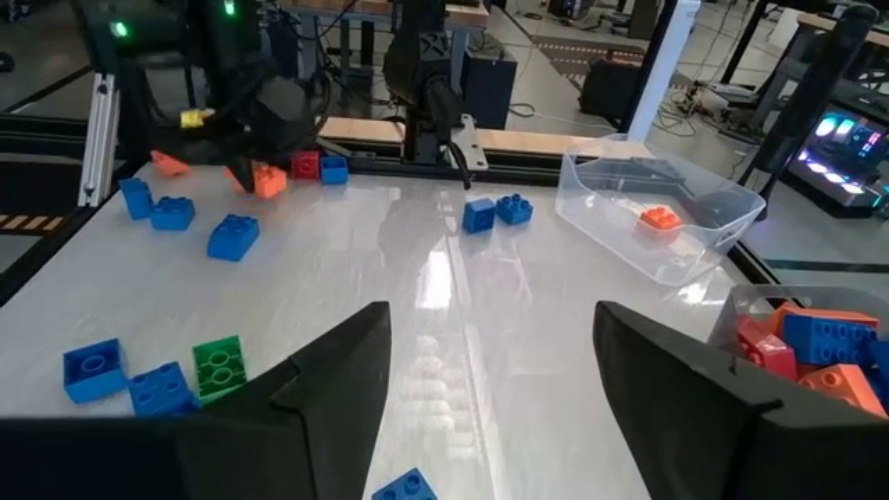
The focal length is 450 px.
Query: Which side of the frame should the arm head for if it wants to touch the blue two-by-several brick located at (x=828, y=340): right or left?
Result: right
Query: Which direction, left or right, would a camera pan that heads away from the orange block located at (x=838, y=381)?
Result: left
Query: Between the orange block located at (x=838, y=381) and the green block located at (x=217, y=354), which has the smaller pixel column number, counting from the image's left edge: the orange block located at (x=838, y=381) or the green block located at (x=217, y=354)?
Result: the green block
